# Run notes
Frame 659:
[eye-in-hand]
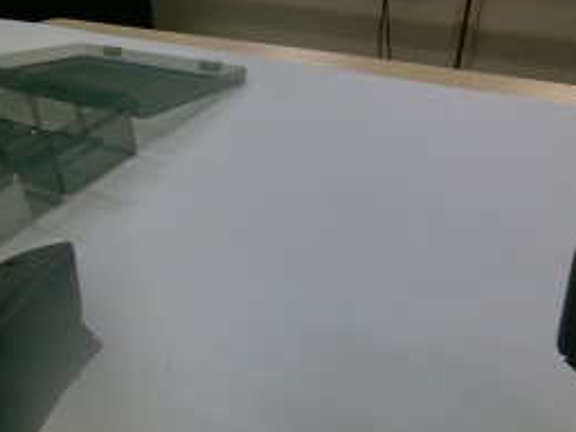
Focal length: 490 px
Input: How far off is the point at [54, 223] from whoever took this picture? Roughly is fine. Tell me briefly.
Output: 26 centimeters, roughly.
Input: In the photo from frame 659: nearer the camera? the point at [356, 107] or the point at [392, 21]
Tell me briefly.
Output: The point at [356, 107] is closer.
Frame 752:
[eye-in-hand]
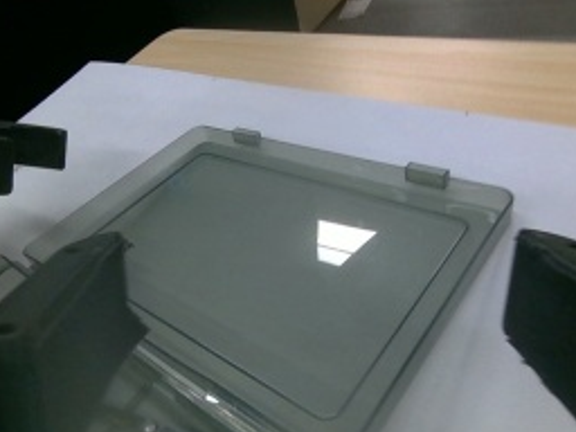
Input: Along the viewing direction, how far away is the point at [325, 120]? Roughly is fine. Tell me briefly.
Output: It's roughly 30 centimeters from the lens.
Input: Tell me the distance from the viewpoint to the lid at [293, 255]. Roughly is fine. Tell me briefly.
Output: It's 23 centimeters away.
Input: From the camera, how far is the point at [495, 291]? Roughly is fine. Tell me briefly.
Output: About 19 centimeters.
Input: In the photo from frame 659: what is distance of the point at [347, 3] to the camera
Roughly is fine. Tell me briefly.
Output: It's about 150 centimeters away.
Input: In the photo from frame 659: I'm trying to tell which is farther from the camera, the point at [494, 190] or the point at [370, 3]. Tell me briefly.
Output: It would be the point at [370, 3].
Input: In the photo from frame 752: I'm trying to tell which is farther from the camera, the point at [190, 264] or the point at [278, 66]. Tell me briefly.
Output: It would be the point at [278, 66].
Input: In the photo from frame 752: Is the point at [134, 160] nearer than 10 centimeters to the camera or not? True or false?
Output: false
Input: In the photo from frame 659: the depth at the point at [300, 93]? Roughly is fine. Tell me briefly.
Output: That's 40 centimeters.
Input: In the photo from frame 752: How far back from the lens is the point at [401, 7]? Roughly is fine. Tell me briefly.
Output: About 148 centimeters.
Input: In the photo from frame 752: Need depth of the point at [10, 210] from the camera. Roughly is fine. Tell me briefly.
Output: Close to 35 centimeters.
